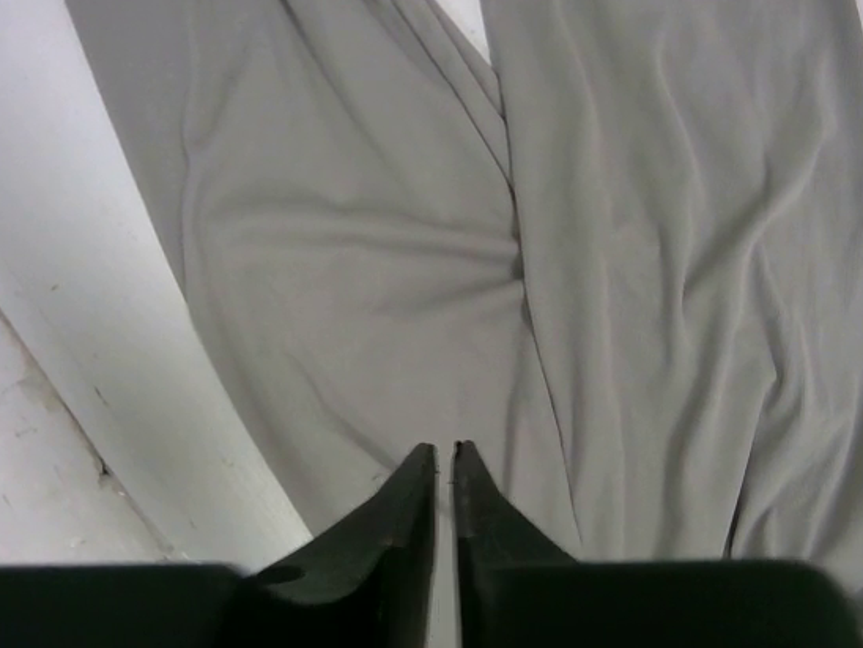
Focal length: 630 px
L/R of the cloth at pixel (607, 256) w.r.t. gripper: right
